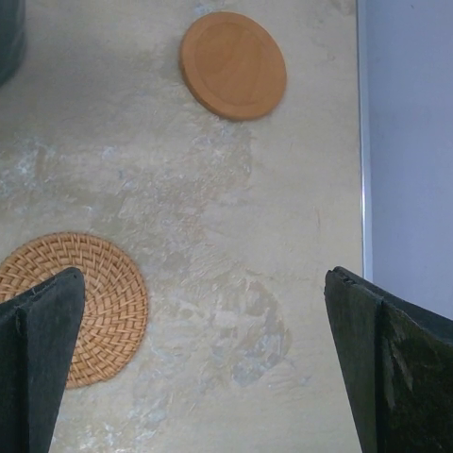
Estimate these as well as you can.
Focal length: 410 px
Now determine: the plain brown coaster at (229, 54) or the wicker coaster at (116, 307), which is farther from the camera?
the plain brown coaster
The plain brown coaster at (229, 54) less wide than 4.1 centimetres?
no
